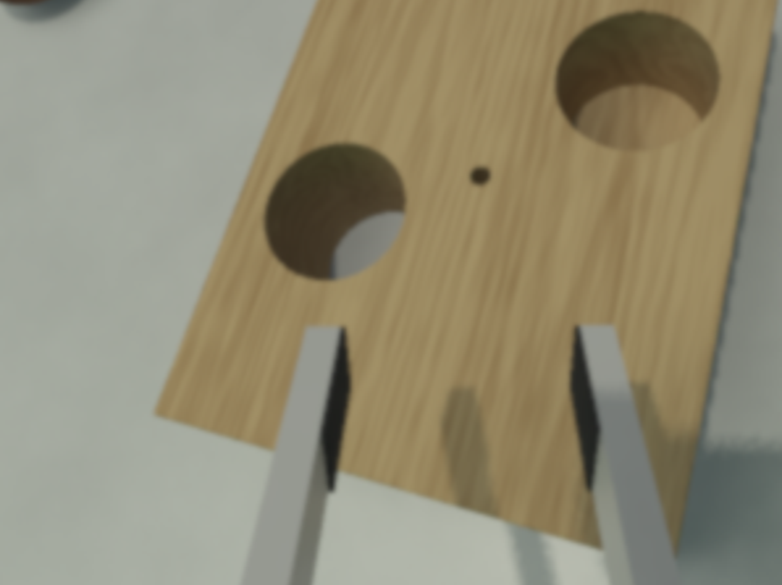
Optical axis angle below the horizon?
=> 67°
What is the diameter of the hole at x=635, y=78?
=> 4 cm
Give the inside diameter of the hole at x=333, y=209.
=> 4 cm
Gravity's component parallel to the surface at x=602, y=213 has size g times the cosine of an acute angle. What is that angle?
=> 90°
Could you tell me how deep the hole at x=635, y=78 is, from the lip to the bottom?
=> 4 cm
